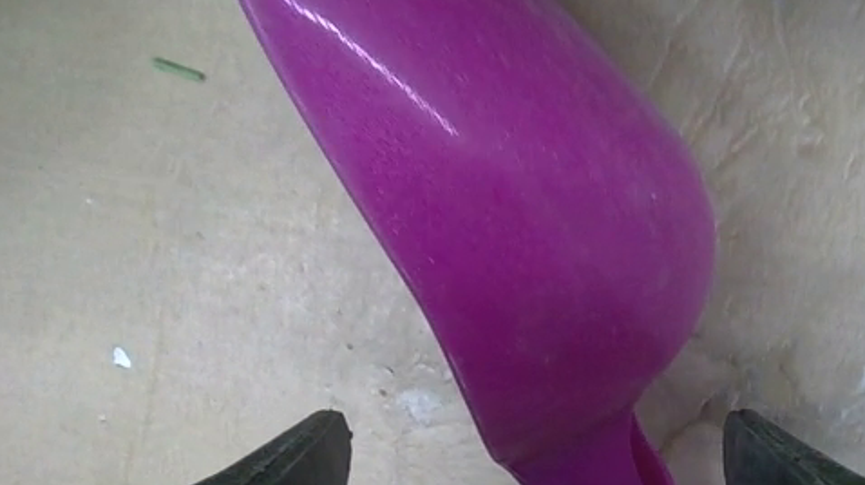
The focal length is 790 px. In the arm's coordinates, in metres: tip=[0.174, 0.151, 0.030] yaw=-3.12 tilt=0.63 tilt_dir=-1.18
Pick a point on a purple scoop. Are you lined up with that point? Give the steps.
Purple scoop: at (514, 169)
Spot straight below the gripper: (534, 425)
Gap right in the image ~ 0.006 m (as if seen from straight overhead; perspective puts the point's pixel left of the landing spot)
Gap up in the image ~ 0.051 m
Image right, in the arm's axes = (cos(yaw), sin(yaw)) = (cos(-3.12), sin(-3.12)) = (-1.000, -0.022)
Image up, in the arm's axes = (-sin(yaw), cos(yaw)) = (0.022, -1.000)
Move = gap right * image right + gap up * image up = 0.006 * (-1.000, -0.022) + 0.051 * (0.022, -1.000) = (-0.005, -0.051) m
New position = tip + move = (0.174, 0.151) + (-0.005, -0.051) = (0.169, 0.100) m
Length of the move = sqrt((-0.005)**2 + (-0.051)**2) = 0.051 m
Lined up (within 0.02 m)? 0.051 >= 0.02, so no
